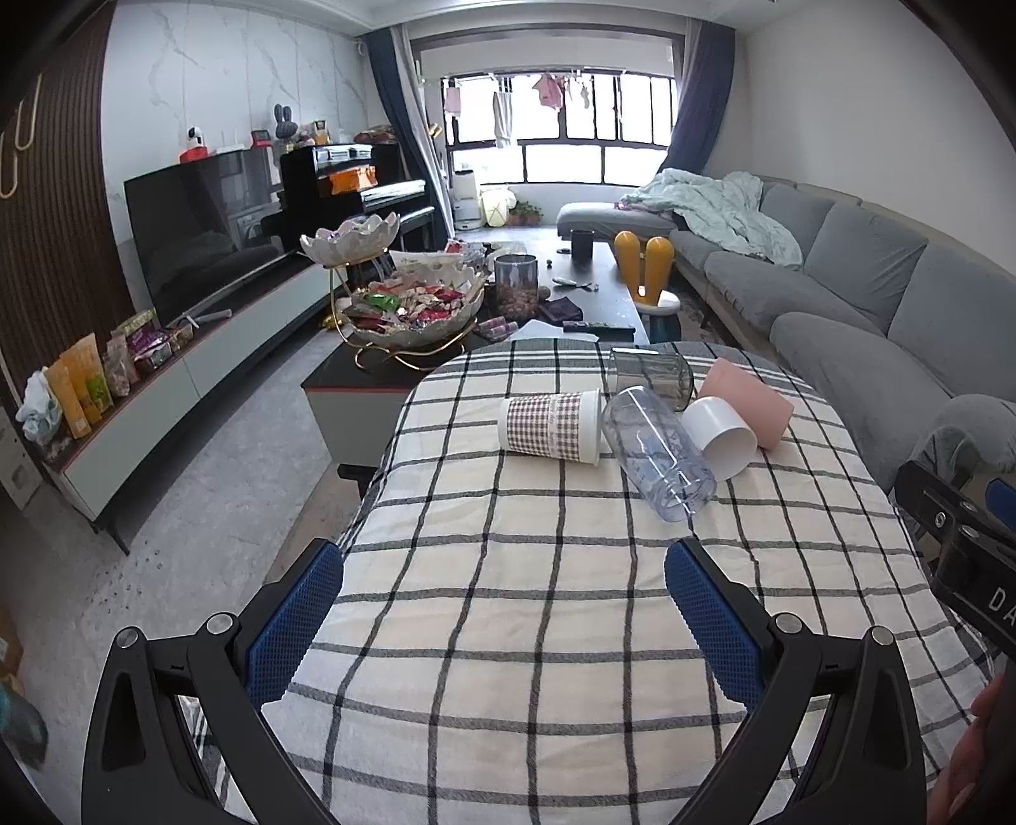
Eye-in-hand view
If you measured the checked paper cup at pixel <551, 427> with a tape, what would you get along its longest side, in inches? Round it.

around 4 in

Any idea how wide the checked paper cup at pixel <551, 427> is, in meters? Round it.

around 0.06 m

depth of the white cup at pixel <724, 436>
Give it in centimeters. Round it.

around 31 cm

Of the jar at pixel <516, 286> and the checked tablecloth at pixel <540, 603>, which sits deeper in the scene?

the jar

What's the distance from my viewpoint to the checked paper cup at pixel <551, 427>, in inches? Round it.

around 14 in

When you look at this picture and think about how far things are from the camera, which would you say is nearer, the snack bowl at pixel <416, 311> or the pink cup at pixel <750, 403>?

the pink cup

